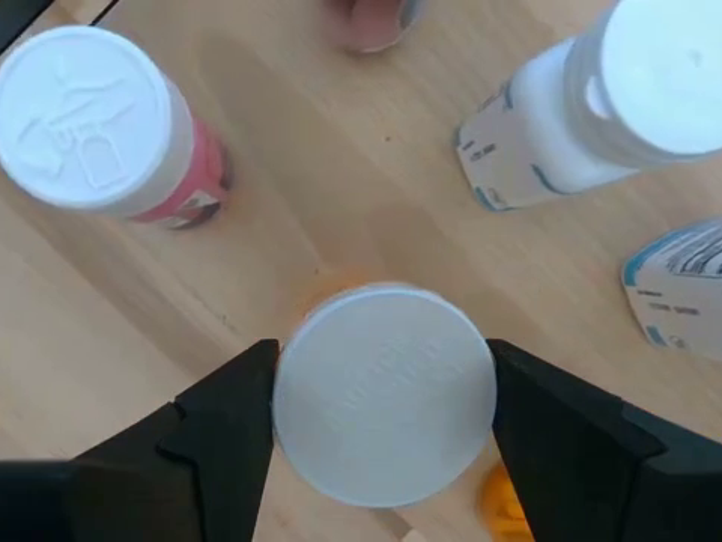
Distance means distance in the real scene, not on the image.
The distance of the point at [442, 151] from the point at [358, 438] is about 12.4 centimetres.
The depth of the point at [644, 249] is 18.9 centimetres.
A straight line from the point at [190, 199] to the point at [30, 94] would be 4.2 centimetres long.
Between the point at [706, 328] and the point at [286, 490], the one lying at greater depth is the point at [286, 490].
